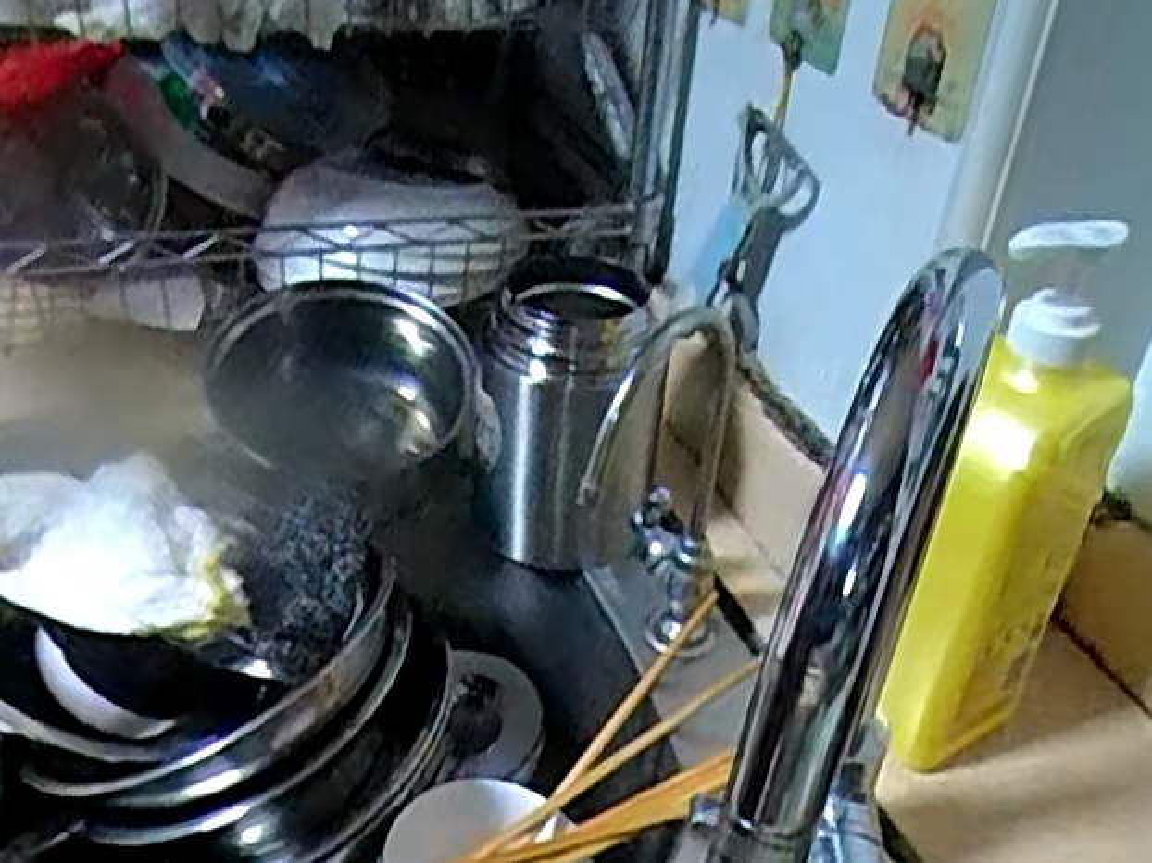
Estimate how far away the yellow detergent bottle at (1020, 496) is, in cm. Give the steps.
Opposite edges: (1092, 219), (937, 769)
True span ~ 26.3 cm
Apparent span = sqrt((1092 - 937)**2 + (769 - 219)**2) = 571 px
Focal length ~ 1190 px
Distance = focal length * true span / apparent span = 1190 * 26.3 / 571 = 54.8 cm
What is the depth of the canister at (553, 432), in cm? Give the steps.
Opposite edges: (595, 284), (514, 562)
True span ~ 17.4 cm
Apparent span = sqrt((595 - 514)**2 + (562 - 284)**2) = 290 px
Distance = focal length * true span / apparent span = 1190 * 17.4 / 290 = 71.4 cm
